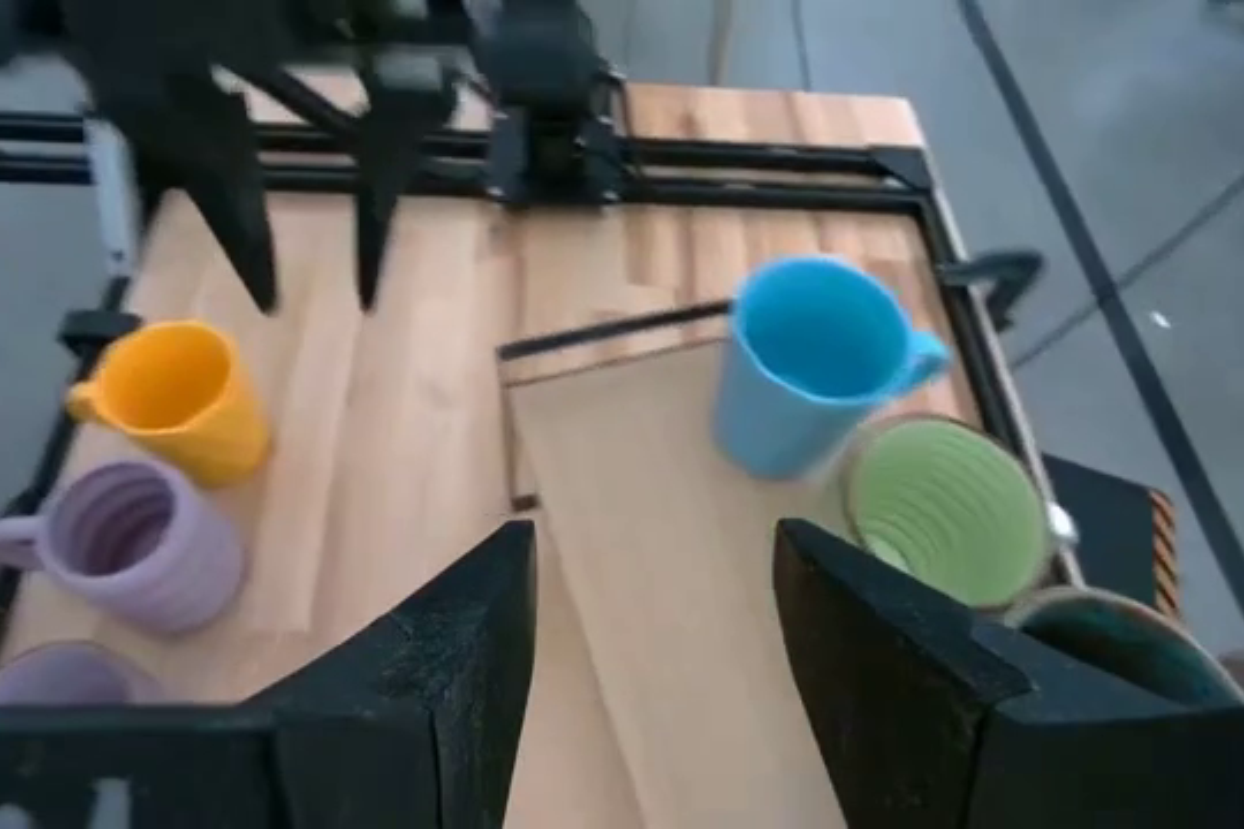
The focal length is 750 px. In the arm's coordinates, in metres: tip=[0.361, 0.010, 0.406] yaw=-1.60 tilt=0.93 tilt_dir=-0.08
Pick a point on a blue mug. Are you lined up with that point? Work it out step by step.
Blue mug: pixel (807, 367)
Spot straight below the gripper: (565, 811)
Offset right in the picture ≈ 0.122 m
Offset up in the picture ≈ 0.204 m
Picture right, in the arm's axes = (cos(yaw), sin(yaw)) = (cos(-1.60), sin(-1.60)) = (-0.029, -1.000)
Picture up, in the arm's axes = (-sin(yaw), cos(yaw)) = (1.000, -0.029)
Move = offset right × picture right + offset up × picture up = 0.122 × (-0.029, -1.000) + 0.204 × (1.000, -0.029) = (0.200, -0.128) m
Target = tip + move = (0.361, 0.010) + (0.200, -0.128) = (0.561, -0.118) m
Length of the move = √(0.200² + (-0.128)²) = 0.237 m
Lined up (within 0.02 m)? 0.237 ≥ 0.02, so no
